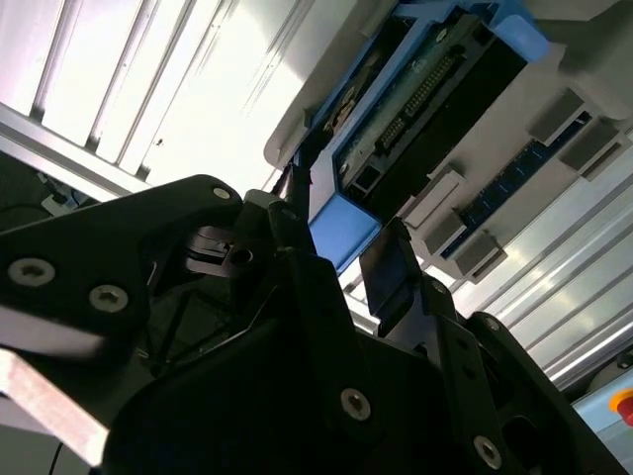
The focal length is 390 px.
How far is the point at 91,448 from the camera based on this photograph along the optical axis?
57 millimetres

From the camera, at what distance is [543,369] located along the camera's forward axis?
422mm

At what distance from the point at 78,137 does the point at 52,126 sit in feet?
0.060

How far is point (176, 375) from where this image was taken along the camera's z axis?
2.50 inches

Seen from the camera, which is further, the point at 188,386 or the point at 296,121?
the point at 296,121

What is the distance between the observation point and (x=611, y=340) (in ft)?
1.306

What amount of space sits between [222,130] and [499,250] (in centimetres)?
23.3

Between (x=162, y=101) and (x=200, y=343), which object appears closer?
(x=162, y=101)

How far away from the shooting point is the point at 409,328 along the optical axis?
0.110 metres

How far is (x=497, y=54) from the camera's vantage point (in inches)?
4.58

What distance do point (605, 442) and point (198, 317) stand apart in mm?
1173

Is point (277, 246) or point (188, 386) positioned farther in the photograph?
point (277, 246)

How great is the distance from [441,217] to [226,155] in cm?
17.4

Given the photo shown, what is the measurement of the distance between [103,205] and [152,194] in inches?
0.50

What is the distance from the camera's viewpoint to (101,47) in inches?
10.13

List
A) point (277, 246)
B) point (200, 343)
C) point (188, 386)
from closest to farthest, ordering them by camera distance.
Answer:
point (188, 386) → point (277, 246) → point (200, 343)

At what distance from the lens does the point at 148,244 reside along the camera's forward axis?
0.081m

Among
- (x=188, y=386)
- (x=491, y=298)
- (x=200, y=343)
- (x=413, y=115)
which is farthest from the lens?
(x=200, y=343)

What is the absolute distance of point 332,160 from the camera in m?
0.164

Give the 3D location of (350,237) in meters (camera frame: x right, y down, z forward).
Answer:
(0.013, 0.000, 0.145)

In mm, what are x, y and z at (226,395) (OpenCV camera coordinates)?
(-15, 26, 64)

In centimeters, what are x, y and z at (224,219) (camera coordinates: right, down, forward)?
(-2.4, -0.4, 10.3)

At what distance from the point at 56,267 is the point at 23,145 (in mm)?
293
